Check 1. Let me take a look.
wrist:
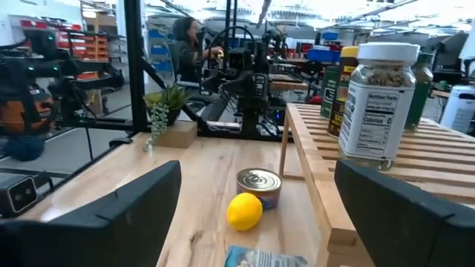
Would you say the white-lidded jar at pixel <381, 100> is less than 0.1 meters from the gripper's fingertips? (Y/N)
N
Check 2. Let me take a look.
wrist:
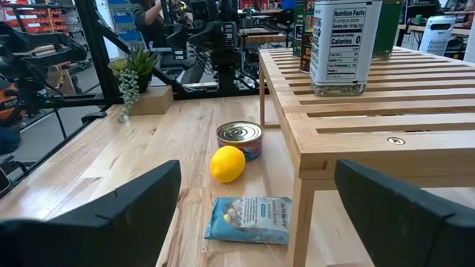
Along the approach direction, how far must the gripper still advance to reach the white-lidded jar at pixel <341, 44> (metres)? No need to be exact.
about 0.11 meters
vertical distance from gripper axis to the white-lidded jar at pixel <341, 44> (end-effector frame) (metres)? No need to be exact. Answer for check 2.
0.06 meters up
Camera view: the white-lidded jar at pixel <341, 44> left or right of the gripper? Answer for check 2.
right
